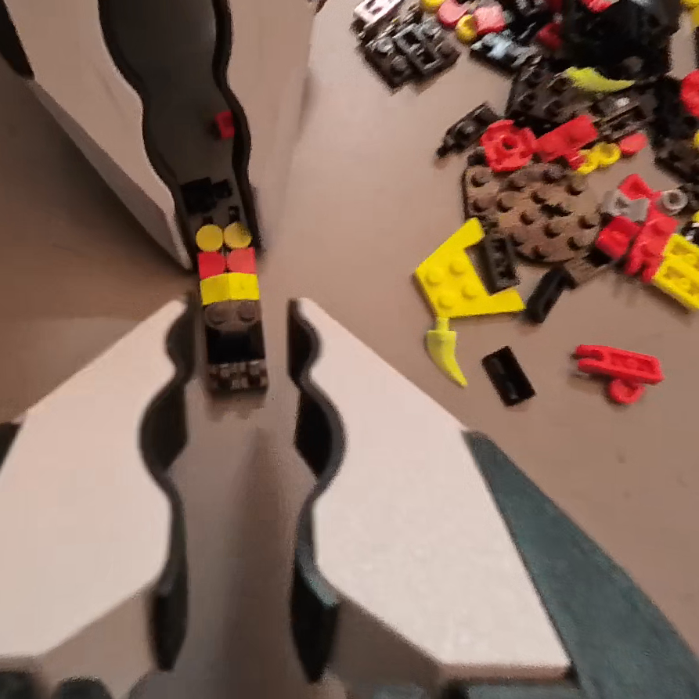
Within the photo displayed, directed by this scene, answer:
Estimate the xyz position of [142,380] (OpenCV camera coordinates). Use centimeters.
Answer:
(-3.5, 0.5, 9.9)

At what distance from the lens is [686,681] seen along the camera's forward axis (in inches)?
2.68

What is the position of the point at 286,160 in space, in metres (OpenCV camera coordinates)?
(-0.019, -0.051, 0.170)

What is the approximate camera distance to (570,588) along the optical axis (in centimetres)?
7.6

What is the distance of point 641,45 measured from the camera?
0.214 meters

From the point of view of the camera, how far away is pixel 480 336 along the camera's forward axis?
19.6 cm

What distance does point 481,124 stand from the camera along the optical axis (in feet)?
0.685

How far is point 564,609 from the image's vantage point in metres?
0.073

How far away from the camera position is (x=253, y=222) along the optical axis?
6.88 inches

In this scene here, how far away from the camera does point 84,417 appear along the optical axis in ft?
0.293

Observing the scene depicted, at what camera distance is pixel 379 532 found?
0.078m
